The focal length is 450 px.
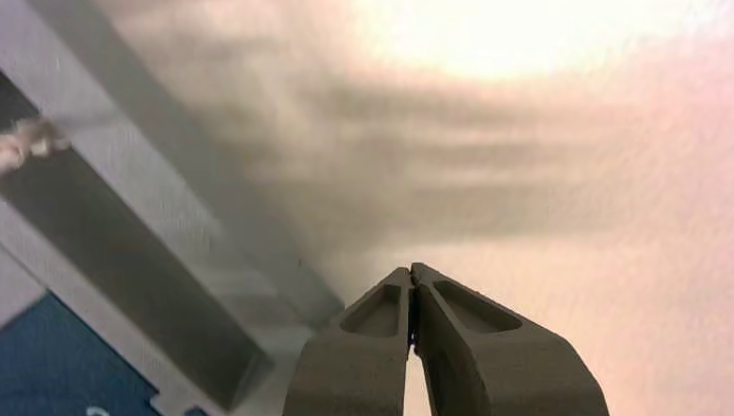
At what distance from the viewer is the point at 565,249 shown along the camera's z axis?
0.645 ft

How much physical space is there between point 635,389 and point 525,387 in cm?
19.6

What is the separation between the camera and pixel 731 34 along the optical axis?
0.529ft

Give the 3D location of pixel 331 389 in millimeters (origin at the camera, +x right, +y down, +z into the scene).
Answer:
(-6, 29, 71)

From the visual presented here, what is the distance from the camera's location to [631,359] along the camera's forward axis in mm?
215

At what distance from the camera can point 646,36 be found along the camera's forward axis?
16.4 cm

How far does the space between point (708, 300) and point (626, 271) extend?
0.138 feet

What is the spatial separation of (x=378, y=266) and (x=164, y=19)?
0.437 ft

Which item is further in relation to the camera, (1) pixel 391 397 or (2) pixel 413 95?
(2) pixel 413 95

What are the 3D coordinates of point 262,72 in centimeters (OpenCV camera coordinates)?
(-4.1, -5.4, 17.9)

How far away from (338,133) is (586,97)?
9.9 cm

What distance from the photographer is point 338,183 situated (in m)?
0.193

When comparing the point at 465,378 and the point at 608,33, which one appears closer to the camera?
the point at 465,378

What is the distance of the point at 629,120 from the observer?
0.574 feet

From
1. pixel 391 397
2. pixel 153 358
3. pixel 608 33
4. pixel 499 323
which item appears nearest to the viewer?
pixel 391 397

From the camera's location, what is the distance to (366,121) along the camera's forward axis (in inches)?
7.19

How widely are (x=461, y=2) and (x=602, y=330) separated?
0.162 metres

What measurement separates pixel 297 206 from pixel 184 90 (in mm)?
66

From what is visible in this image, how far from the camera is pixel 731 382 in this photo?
216 millimetres

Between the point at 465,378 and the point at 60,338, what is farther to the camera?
the point at 60,338

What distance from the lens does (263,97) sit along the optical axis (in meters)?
0.182

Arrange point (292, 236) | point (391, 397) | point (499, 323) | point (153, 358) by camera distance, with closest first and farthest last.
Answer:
point (391, 397) < point (499, 323) < point (153, 358) < point (292, 236)

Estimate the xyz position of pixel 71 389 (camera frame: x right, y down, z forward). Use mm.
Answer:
(-82, 50, 126)
